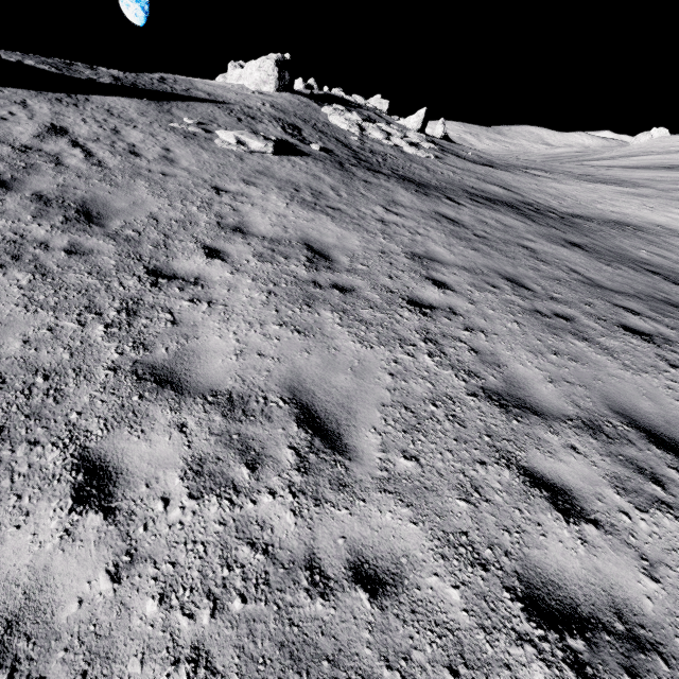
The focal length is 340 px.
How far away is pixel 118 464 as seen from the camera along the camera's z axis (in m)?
2.91

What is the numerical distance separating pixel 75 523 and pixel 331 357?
9.27 feet

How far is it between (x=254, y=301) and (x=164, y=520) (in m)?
3.07

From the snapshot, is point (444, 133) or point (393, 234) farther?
point (444, 133)

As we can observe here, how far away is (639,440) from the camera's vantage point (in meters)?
3.98

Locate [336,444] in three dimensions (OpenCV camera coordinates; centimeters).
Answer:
(-3, 103, 333)

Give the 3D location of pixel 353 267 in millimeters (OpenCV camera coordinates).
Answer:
(271, -1355, 6422)

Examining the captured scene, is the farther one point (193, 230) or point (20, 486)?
point (193, 230)

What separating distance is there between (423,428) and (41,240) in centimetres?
621

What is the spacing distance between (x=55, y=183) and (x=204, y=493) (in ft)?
24.4

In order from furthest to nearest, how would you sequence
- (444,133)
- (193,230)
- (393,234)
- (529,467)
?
1. (444,133)
2. (393,234)
3. (193,230)
4. (529,467)

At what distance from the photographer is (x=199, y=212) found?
7188mm

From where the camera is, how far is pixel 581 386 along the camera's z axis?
182 inches

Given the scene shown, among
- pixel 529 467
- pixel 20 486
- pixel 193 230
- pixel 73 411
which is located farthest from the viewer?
pixel 193 230

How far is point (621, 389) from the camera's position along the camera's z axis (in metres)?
4.73

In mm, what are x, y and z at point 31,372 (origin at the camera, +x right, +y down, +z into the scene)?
(-3142, 341, 3461)

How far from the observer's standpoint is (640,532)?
308 centimetres

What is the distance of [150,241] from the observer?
589 centimetres

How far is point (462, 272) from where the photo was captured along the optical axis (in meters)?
7.15

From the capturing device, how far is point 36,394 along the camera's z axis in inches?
130

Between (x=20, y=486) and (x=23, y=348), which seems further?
(x=23, y=348)

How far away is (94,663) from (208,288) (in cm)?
414

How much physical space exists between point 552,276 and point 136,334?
8490 mm
